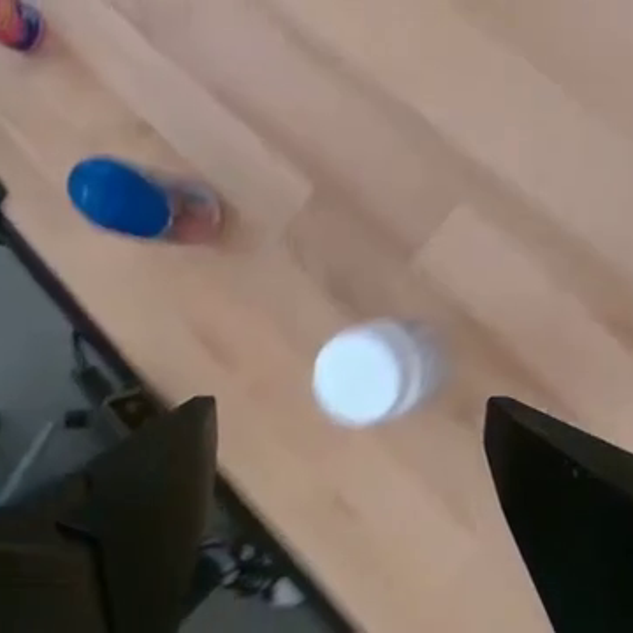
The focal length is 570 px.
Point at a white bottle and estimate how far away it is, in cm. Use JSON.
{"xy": [375, 378], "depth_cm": 26.1}
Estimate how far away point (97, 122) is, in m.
0.446
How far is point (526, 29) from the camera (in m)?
0.310
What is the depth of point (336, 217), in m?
0.363
